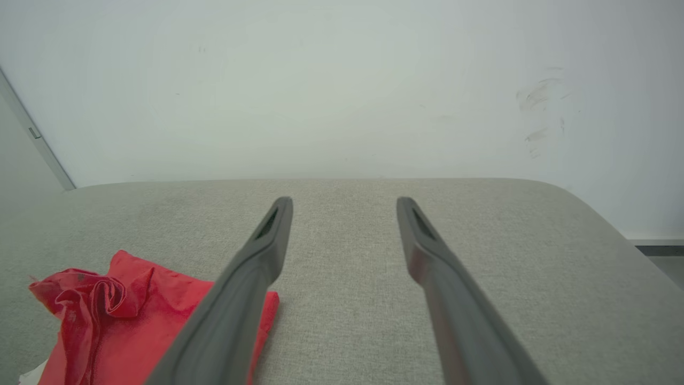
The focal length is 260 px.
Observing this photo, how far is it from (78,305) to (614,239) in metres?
0.598

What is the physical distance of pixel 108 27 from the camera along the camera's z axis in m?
0.600

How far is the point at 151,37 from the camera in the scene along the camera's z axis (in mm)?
599

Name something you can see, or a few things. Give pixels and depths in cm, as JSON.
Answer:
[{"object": "cushion", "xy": [347, 257], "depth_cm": 31.4}]

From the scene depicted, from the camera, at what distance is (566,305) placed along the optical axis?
0.809 feet

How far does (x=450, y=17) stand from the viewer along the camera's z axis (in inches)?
20.02

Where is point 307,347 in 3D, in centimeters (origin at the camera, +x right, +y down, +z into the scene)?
(-2.9, 13.9, 22.8)

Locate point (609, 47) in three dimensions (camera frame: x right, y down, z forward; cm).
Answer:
(54.0, -28.5, 48.8)

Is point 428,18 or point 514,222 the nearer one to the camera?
point 514,222

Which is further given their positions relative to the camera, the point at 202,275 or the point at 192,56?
the point at 192,56

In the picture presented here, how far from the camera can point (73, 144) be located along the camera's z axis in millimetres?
794

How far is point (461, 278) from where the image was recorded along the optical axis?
0.230ft

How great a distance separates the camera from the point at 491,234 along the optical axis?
33.7 centimetres

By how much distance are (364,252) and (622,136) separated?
69.6 cm

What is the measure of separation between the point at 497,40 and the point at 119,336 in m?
0.731

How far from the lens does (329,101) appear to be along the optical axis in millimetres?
619

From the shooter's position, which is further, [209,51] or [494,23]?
[209,51]

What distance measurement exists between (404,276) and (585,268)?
0.208 metres
